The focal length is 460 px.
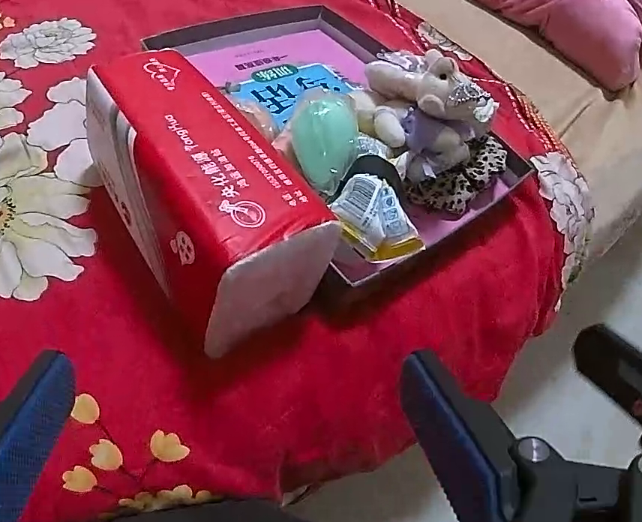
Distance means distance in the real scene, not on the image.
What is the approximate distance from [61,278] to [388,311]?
0.696ft

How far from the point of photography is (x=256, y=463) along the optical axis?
0.791ft

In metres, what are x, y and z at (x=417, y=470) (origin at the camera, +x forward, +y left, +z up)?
(0.751, -0.183, -0.371)

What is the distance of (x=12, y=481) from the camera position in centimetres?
7.1

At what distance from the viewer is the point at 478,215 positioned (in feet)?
1.067

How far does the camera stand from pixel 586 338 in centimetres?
14.1

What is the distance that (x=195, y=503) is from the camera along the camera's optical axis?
22.0 centimetres

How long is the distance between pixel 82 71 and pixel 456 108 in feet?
1.117

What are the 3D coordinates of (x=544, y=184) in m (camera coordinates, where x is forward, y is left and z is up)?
(0.409, -0.221, 0.069)

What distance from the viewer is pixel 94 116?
10.09 inches

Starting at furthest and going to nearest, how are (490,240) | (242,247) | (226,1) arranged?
(226,1)
(490,240)
(242,247)

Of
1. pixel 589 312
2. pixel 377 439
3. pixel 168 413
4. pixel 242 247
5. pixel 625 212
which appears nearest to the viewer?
pixel 242 247

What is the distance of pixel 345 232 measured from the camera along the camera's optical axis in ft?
0.869

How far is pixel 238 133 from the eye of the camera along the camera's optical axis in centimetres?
24.3

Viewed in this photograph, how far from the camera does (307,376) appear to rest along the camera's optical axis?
0.868ft

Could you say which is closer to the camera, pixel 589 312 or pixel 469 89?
pixel 469 89

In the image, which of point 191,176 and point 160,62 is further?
point 160,62

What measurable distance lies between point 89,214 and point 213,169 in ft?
0.409

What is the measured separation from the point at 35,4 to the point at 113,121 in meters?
0.387

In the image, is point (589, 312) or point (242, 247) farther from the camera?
point (589, 312)

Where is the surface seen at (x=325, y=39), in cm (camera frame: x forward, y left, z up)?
(47.8, -1.2, 24.8)

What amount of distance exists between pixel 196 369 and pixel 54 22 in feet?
1.471

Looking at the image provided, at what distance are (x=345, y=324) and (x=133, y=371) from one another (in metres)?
0.130
